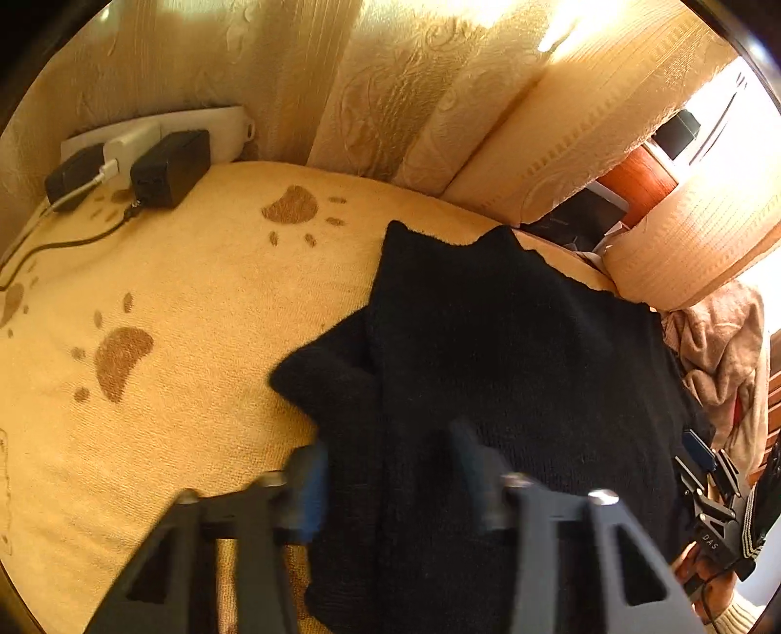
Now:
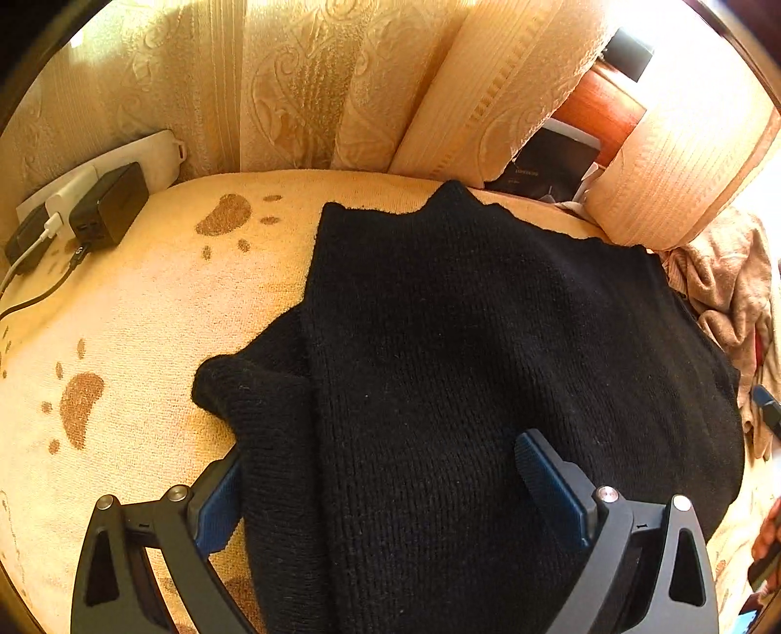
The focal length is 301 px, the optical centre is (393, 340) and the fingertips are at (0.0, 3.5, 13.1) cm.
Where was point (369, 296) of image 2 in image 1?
[423, 312]
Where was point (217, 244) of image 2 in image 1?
[284, 233]
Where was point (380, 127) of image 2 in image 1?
[447, 159]
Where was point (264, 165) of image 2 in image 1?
[330, 165]
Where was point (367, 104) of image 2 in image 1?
[443, 137]
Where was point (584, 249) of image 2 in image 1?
[596, 299]
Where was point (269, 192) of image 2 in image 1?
[334, 194]
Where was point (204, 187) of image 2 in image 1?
[270, 172]
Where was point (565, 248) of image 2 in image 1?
[581, 296]
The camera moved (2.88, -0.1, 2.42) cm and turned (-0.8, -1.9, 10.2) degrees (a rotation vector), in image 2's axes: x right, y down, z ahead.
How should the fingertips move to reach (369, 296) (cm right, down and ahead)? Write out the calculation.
Match in image 1: (423, 312)
Lens distortion: small
Corrected for the turn = (423, 312) rotated by (0.8, 1.9, -10.2) degrees = (427, 302)
Disparity in x = 427 - 369 = 58 px
Pixels from centre = 427 - 393 = 34 px
Depth = (focal length × move right - pixels from centre × move ahead) / disparity = (301 × 2.88 - 34 × 2.42) / 58 = (866.88 - 82.28) / 58 = 784.6 / 58 = 13.5 cm
Right of the camera = (x - centre x) × depth / focal length = (369 - 393) × 13.5 / 301 = -1.1 cm
Down from the camera = (y - centre y) × depth / focal length = (296 - 340) × 13.5 / 301 = -2.0 cm
From the fingertips = (right, down, depth) - fingertips = (-1.1, -2.0, 13.5) - (0.0, 3.5, 13.1) = (-1.1, -5.5, 0.4) cm
Between the fingers? no
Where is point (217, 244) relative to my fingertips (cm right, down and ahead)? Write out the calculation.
Match in image 1: (284, 233)
Lens distortion: too large to triangulate
Depth ≈ 14.5 cm
Right of the camera ≈ -10.1 cm
Down from the camera ≈ -5.5 cm
From the fingertips = (right, down, depth) - fingertips = (-10.1, -5.5, 14.5) - (0.0, 3.5, 13.1) = (-10.1, -9.0, 1.4) cm
Between the fingers? no
